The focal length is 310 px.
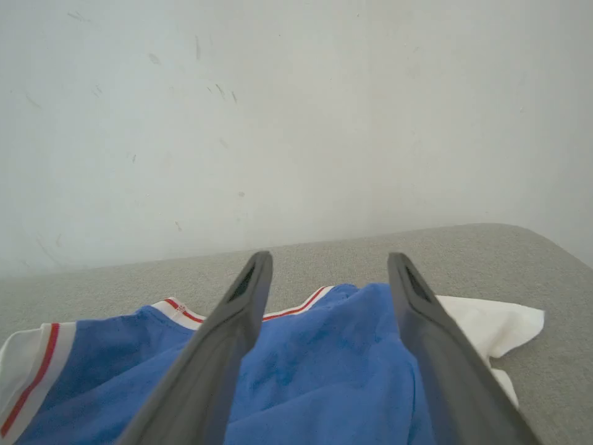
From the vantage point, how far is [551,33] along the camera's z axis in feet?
1.247

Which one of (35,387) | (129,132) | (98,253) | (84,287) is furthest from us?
(98,253)

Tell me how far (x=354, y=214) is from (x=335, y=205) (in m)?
0.038

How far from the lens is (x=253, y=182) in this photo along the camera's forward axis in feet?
1.701

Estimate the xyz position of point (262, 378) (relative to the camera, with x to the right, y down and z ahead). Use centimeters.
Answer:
(-2.4, 11.1, 22.1)

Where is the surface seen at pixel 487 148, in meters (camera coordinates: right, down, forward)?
(0.311, -0.121, 0.467)

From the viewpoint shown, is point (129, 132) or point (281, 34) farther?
point (129, 132)

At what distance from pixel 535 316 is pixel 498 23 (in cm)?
39.0

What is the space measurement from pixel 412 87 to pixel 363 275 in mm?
292

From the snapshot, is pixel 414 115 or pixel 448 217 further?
pixel 448 217

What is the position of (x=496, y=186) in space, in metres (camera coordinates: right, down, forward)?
(0.348, -0.063, 0.497)

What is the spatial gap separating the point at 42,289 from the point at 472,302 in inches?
20.18

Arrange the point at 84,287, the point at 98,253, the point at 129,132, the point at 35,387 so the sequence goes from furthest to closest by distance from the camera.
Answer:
the point at 98,253 → the point at 129,132 → the point at 84,287 → the point at 35,387

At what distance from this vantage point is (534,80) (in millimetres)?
411

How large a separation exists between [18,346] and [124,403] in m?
0.076

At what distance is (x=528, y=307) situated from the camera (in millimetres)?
262

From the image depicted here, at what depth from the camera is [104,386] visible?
230mm

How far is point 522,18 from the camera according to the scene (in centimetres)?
37.5

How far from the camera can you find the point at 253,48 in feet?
1.387

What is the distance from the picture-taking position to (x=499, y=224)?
1.411 ft

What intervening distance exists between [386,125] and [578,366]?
1.224 ft

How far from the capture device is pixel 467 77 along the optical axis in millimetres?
418

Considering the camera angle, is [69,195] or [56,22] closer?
[56,22]
